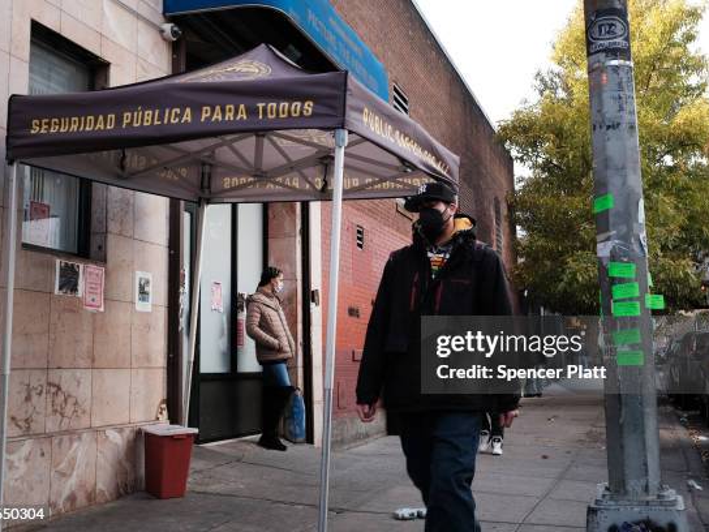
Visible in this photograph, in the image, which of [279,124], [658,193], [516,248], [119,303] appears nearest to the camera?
[279,124]

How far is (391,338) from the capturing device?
13.5 feet

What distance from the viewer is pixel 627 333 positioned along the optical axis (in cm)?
461

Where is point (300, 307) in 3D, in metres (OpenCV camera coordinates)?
(-0.67, 0.51, 9.71)

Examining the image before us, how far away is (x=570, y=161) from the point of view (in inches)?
756

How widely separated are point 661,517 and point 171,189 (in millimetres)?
4576

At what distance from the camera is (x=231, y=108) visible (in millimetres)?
4640

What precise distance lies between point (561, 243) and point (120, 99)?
16052 mm

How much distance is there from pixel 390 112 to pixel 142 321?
9.56 feet

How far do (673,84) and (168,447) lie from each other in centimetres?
1677

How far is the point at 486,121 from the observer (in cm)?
2245

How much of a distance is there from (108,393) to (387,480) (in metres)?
2.95

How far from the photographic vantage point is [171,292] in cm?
713

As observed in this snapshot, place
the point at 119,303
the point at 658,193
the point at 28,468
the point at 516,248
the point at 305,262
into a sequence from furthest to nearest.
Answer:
the point at 516,248, the point at 658,193, the point at 305,262, the point at 119,303, the point at 28,468

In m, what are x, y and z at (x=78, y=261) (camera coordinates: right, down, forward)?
(-2.11, -0.03, 6.01)

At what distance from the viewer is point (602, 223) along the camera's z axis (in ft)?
15.8

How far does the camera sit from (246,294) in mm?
9421

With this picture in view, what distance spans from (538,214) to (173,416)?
48.6 ft

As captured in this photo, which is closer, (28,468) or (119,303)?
(28,468)

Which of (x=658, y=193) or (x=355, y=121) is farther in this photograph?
(x=658, y=193)

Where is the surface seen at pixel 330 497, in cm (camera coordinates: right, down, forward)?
(-21, 200, 679)

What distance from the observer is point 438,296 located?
13.5 ft

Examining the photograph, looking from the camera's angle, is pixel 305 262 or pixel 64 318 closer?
pixel 64 318
